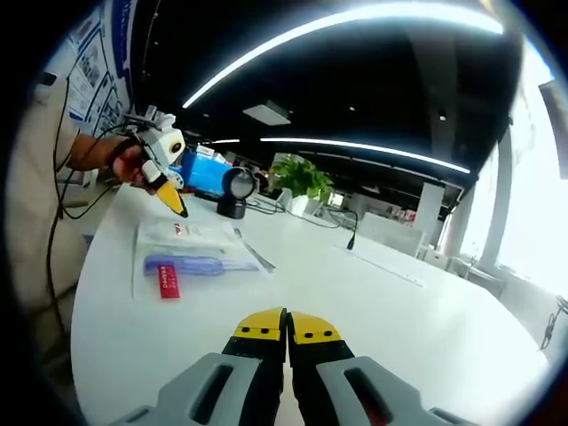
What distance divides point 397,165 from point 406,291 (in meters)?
4.953

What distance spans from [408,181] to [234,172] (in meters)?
5.594

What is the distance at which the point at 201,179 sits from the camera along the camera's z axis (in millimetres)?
717

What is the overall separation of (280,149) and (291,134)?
0.753 metres

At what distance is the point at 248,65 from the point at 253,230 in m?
3.406

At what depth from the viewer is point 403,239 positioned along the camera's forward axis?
1010mm

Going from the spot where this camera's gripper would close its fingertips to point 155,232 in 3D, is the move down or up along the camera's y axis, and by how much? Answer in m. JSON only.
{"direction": "up", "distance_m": 0.039}

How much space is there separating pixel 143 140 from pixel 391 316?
47.2 centimetres

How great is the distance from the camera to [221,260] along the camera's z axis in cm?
20.4

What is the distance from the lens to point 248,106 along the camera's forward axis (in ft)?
12.384

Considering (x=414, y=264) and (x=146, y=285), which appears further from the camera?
(x=414, y=264)

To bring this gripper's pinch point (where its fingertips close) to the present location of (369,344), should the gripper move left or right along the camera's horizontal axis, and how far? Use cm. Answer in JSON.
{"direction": "right", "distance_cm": 6.0}

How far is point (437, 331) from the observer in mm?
168

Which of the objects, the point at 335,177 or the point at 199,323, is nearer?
the point at 199,323

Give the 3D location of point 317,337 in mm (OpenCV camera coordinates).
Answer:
(10, 54, 73)

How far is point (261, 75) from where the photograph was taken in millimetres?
2659

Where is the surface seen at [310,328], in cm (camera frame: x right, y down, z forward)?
(0.7, 5.4, 8.0)

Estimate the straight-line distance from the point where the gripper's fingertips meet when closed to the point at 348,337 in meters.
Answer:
0.072

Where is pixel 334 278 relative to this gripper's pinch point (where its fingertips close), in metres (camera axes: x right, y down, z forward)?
(0.053, 0.042, 0.167)

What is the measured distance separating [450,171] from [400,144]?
1.619m

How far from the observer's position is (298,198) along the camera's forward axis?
1024 millimetres

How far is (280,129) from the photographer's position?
15.656 ft

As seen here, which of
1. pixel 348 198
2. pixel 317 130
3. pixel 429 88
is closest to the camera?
pixel 429 88

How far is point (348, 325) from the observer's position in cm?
16.9

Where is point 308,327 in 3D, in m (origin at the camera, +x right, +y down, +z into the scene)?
(0.007, 0.054, 0.081)

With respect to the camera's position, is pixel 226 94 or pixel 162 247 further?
pixel 226 94

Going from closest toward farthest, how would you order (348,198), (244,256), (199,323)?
(199,323) → (244,256) → (348,198)
